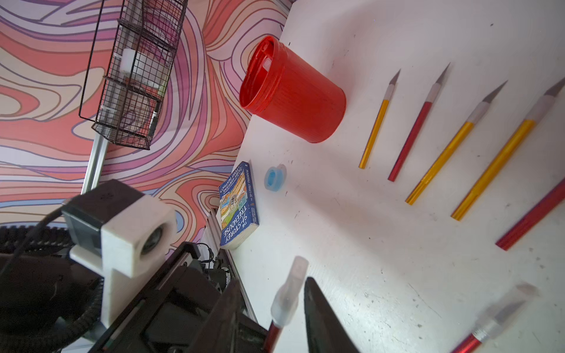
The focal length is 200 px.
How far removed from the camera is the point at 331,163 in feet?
1.11

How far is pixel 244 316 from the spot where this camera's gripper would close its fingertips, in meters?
0.07

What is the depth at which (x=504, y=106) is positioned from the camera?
0.18 m

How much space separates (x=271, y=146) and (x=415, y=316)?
0.41 metres

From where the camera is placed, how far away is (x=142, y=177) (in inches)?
25.30

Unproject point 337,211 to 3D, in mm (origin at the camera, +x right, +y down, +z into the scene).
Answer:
(100, 51, 306)

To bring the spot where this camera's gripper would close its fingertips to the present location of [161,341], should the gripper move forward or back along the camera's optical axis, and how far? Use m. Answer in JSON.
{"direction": "forward", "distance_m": 0.036}

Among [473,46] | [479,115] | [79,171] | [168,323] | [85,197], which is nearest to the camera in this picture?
[85,197]

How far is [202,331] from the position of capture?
0.06 m

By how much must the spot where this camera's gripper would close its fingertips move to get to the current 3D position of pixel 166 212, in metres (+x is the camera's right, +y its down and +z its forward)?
(-0.064, -0.030, 0.024)

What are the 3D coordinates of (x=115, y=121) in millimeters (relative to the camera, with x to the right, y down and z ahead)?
(-426, -138, 536)

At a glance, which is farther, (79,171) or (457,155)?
(79,171)

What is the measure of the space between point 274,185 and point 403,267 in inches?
10.64

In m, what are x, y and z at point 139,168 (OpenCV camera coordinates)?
(-0.426, -0.021, 0.633)

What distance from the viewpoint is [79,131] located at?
1.747 ft

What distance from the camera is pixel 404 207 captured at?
0.760 feet

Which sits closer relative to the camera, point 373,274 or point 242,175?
point 373,274

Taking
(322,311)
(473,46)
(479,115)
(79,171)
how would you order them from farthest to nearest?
(79,171) > (473,46) > (479,115) > (322,311)

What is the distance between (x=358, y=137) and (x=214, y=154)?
53.8 cm

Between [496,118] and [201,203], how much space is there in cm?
75.9

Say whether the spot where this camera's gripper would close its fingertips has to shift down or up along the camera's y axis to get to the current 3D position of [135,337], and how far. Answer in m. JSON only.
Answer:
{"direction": "down", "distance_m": 0.046}

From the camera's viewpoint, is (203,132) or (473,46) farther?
(203,132)

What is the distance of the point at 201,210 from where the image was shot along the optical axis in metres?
0.76

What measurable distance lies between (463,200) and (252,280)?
15.46 inches

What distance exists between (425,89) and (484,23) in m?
0.07

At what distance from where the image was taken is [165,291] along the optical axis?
0.487 ft

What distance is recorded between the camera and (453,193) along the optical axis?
0.20 meters
